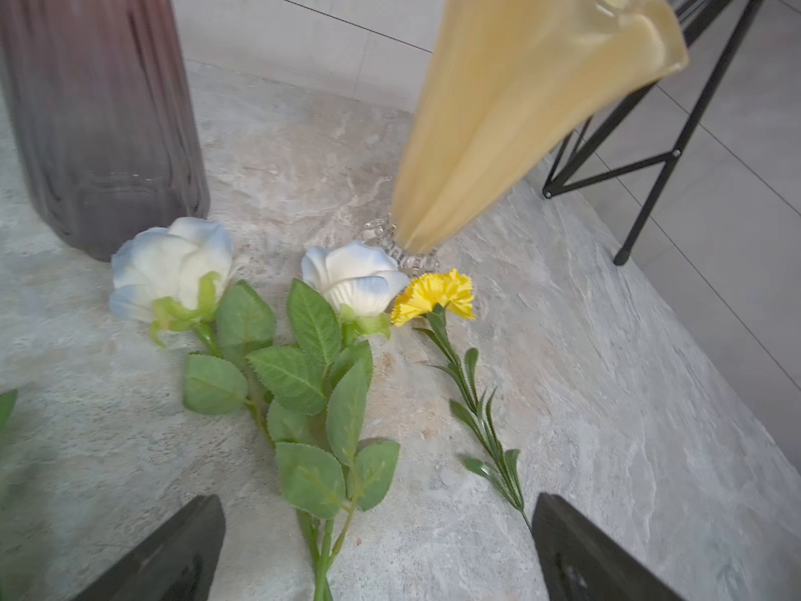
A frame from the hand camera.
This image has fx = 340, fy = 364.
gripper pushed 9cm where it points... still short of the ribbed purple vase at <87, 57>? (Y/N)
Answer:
Y.
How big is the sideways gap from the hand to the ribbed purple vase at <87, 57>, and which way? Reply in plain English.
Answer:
Approximately 13.3cm to the left.
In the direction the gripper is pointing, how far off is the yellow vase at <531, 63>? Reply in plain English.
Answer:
Close to 13.7cm.
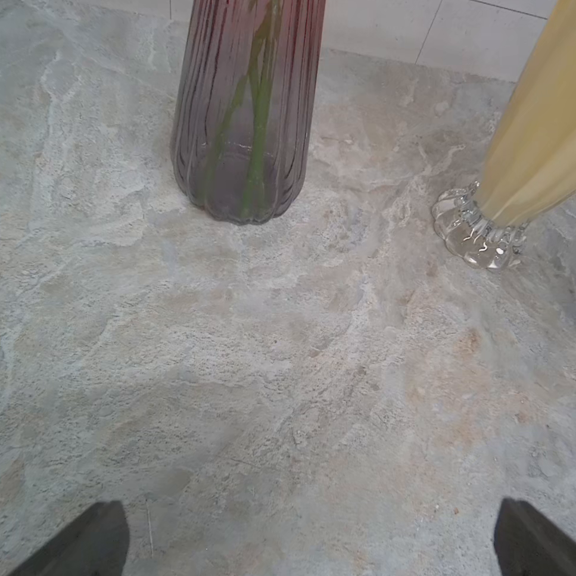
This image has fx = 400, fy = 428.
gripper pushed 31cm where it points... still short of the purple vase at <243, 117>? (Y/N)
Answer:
N.
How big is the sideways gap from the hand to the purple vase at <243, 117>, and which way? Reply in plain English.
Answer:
Approximately 4.5cm to the left.
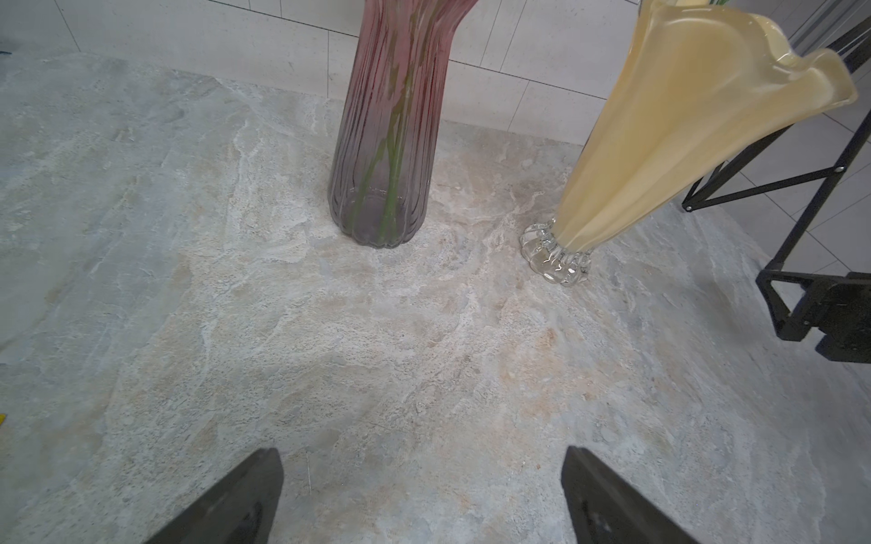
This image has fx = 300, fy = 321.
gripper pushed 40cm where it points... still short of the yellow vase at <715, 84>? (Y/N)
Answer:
N.
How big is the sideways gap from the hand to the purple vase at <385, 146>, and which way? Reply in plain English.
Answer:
Approximately 3.2cm to the left.
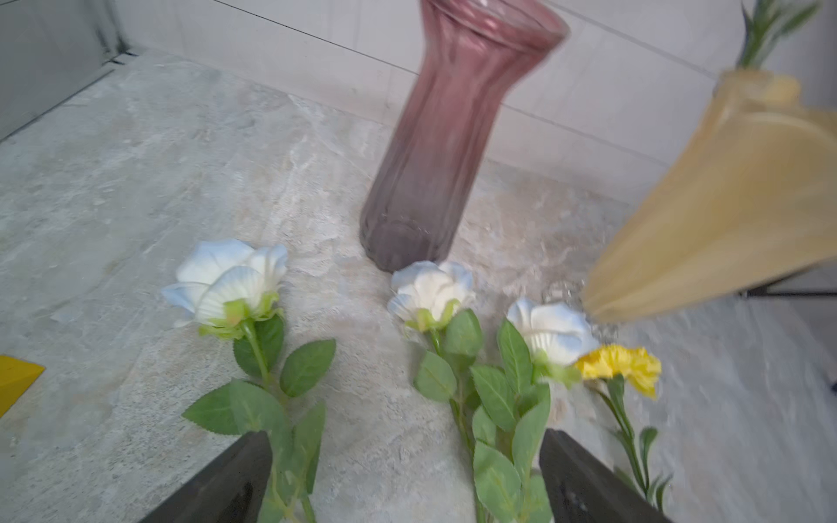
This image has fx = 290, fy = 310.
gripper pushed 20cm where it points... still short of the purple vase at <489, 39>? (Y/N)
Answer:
N.
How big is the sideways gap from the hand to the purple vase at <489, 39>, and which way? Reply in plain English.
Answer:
Approximately 4.6cm to the right.
